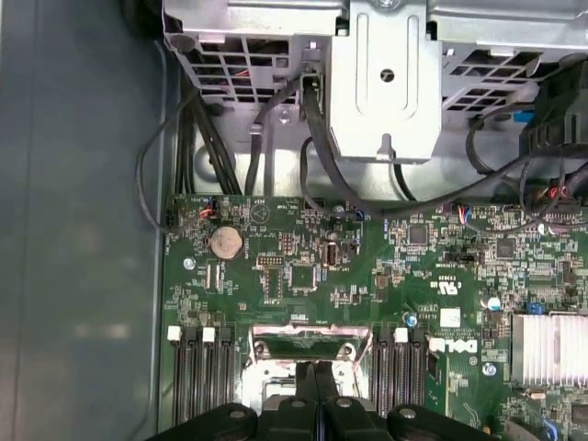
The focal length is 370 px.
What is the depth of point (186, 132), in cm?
24.8
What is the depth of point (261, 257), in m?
0.23
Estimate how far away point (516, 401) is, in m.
0.23
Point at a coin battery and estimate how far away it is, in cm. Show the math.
Position in the image: (225, 242)
Endpoints: (214, 230), (238, 254)
Apparent size = √((238 − 214)² + (254 − 230)²) = 34 px
Real size ≈ 2.1 cm
Distance = focal length × real size / apparent size = 370 × 2.1 / 34 = 22.9 cm
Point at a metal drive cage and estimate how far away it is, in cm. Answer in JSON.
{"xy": [385, 84], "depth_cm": 15.6}
